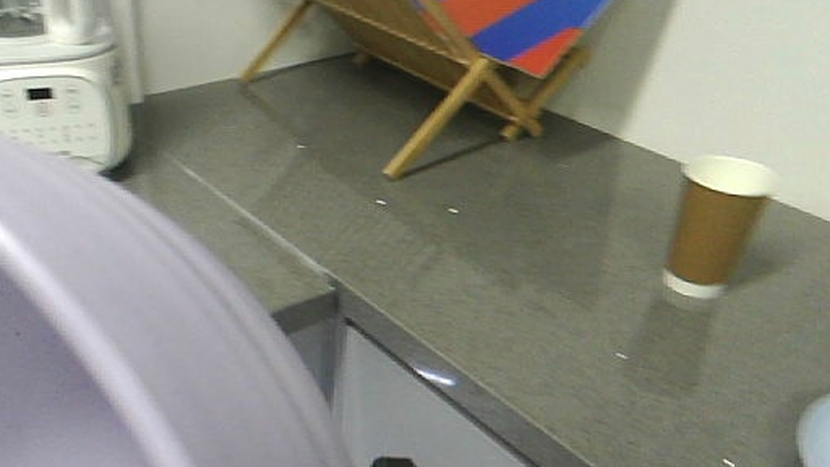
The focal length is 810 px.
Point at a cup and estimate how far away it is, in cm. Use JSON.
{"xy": [717, 222], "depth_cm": 79.9}
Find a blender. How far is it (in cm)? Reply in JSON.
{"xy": [34, 54], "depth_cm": 94.9}
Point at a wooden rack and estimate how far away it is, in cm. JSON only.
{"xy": [428, 51], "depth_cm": 113.5}
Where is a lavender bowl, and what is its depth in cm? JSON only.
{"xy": [31, 440], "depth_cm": 16.1}
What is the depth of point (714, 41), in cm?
106.7
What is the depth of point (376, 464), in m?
0.116
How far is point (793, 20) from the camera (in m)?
0.980
